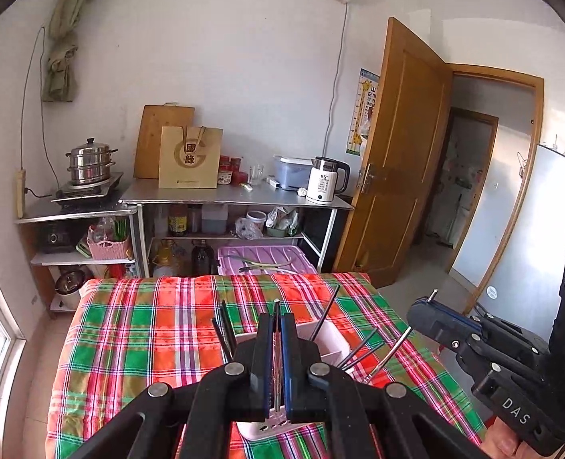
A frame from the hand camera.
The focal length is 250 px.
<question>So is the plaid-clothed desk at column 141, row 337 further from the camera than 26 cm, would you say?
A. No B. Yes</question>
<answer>B</answer>
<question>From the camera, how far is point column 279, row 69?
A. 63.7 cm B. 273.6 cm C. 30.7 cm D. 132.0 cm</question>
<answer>D</answer>
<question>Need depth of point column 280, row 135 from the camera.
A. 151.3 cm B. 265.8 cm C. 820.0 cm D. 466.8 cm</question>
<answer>A</answer>
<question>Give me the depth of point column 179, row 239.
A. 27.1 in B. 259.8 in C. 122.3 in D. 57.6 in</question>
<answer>D</answer>
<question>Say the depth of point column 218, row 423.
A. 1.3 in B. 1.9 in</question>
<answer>B</answer>
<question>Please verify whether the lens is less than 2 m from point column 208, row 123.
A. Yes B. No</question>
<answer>A</answer>
